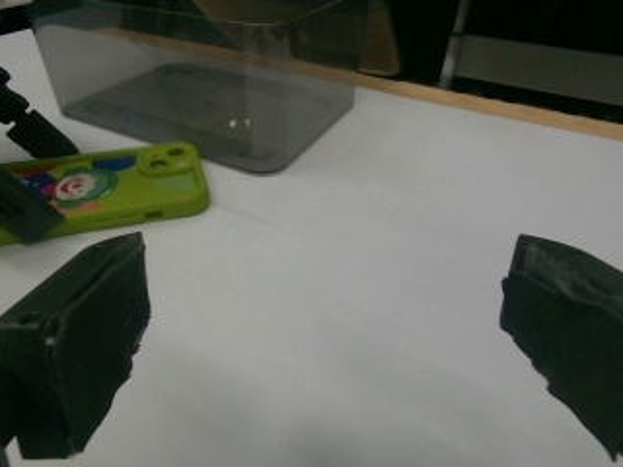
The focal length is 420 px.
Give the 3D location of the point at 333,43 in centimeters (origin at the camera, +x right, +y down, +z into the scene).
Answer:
(1.6, -13.7, 30.6)

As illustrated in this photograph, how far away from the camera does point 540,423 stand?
16.6 centimetres

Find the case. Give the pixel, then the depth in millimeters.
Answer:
(111, 191), 249 millimeters

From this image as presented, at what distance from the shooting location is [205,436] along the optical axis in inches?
5.98

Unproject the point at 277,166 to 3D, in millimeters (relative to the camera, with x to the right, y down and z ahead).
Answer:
(-24, -46, 291)

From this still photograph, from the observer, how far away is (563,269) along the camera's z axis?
79 millimetres

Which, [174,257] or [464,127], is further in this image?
[464,127]

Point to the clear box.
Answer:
(201,88)

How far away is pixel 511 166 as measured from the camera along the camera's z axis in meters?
0.32

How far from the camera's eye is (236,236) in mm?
241

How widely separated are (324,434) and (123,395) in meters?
0.08

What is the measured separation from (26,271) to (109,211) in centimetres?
5.3

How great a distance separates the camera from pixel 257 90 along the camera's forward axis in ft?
0.84

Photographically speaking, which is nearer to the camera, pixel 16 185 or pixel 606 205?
pixel 16 185

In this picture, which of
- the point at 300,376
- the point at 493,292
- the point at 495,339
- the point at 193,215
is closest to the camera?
the point at 300,376

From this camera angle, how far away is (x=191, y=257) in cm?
22.5

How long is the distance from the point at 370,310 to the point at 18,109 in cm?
24.6

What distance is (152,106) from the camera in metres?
0.30

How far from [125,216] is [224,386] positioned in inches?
4.88
